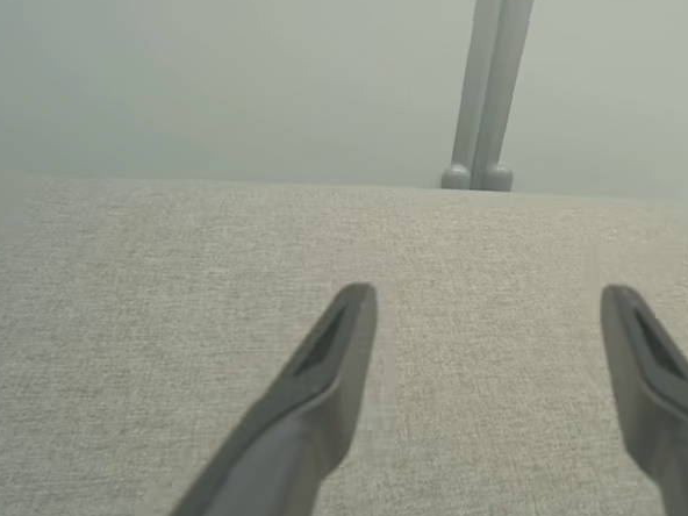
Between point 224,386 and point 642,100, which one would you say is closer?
point 224,386

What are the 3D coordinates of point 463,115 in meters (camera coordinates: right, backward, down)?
(0.147, -0.692, -0.177)

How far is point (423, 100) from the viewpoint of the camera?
2.239 feet

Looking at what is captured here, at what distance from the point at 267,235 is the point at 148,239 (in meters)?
0.06

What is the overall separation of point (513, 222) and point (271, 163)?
0.42 m

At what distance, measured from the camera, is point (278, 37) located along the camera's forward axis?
0.63 meters

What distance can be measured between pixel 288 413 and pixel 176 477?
133 mm

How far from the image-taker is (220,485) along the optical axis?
72mm

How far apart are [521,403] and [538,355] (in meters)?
0.03

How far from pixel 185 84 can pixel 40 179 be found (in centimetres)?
32.5

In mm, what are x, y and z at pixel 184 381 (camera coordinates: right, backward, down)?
(-59, -230, 47)

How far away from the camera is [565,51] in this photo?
2.108ft

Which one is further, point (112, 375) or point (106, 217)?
point (106, 217)

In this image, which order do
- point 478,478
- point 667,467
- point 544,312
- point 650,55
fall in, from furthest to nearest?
point 650,55
point 544,312
point 478,478
point 667,467

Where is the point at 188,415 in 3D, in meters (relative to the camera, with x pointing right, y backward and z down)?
(-0.054, -0.217, 0.057)

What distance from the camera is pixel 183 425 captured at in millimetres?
213

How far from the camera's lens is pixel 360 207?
1.171 ft

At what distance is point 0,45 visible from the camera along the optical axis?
0.61m

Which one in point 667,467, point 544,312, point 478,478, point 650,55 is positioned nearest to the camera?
point 667,467

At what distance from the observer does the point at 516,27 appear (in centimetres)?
62.7

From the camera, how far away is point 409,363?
0.786 ft

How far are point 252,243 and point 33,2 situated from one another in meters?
0.43

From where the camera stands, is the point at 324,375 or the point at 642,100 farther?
the point at 642,100
